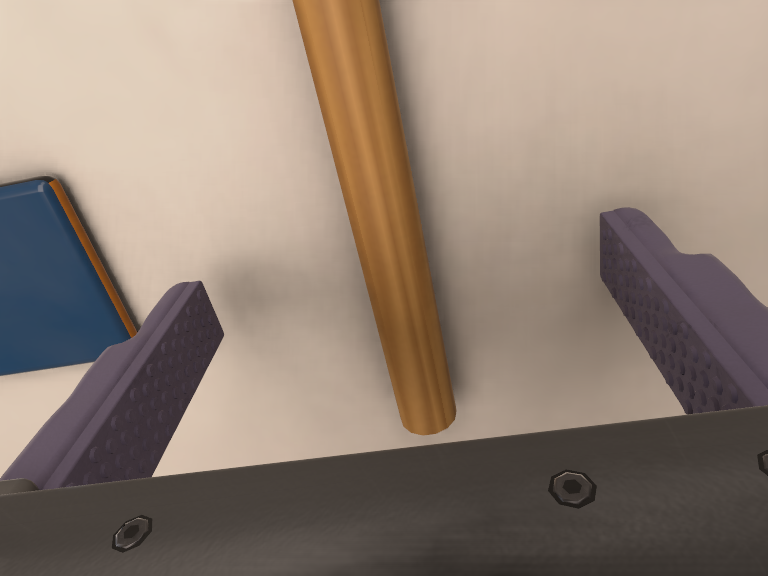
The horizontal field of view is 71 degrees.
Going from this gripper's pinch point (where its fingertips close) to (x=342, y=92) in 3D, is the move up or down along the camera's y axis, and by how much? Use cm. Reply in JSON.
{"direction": "up", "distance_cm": 4.4}

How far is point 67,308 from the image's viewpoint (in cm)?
17.6

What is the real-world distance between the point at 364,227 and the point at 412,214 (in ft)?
0.045

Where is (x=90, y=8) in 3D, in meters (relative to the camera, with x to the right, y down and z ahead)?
(-0.076, -0.072, 0.139)

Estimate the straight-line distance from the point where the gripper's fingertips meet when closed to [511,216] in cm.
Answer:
4.1

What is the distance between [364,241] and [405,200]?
1.6cm

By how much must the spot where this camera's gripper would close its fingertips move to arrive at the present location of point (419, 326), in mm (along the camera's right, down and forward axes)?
(7, 14, 8)

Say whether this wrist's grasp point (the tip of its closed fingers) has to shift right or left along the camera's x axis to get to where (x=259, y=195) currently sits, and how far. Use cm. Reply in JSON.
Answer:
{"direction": "left", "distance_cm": 4.1}

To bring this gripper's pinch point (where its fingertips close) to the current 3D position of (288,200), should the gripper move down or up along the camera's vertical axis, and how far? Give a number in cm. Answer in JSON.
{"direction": "up", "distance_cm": 2.4}

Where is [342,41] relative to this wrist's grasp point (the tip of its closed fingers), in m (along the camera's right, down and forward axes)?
(-0.013, -0.053, -0.031)

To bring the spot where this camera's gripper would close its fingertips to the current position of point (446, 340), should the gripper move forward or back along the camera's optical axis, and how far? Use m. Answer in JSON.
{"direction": "forward", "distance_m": 0.034}

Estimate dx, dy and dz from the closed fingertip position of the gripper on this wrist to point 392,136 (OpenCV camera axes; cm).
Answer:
(-0.2, -3.5, -1.7)

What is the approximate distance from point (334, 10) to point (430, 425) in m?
0.126

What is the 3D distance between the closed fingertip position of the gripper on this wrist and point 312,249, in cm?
3.3

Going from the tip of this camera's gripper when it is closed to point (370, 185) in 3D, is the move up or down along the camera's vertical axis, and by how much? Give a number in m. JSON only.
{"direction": "up", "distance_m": 0.024}

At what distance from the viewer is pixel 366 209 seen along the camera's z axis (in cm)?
14.3

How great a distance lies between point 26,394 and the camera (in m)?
0.207

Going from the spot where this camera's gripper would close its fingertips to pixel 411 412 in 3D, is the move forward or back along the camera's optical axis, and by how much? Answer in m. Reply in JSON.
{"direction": "forward", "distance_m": 0.026}

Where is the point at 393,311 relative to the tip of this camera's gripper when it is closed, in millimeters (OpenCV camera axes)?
(-1, 10, 5)

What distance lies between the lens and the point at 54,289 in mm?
173
